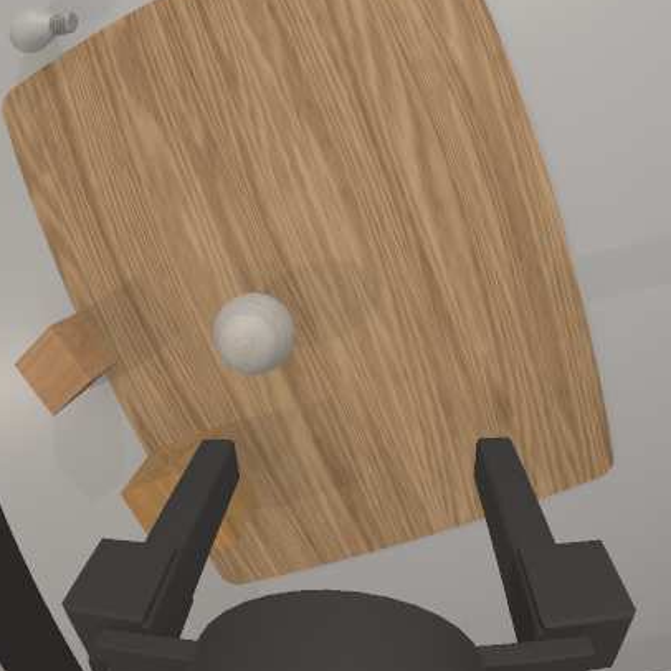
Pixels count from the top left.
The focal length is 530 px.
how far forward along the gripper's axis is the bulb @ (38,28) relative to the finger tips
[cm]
8.5 cm

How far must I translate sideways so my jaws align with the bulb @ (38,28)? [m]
left: 0.167 m

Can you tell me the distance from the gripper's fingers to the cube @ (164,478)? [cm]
11.7 cm

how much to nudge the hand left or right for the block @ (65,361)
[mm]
left: 151 mm

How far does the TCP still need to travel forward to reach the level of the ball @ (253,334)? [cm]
6.0 cm

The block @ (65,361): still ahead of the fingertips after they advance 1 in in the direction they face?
yes

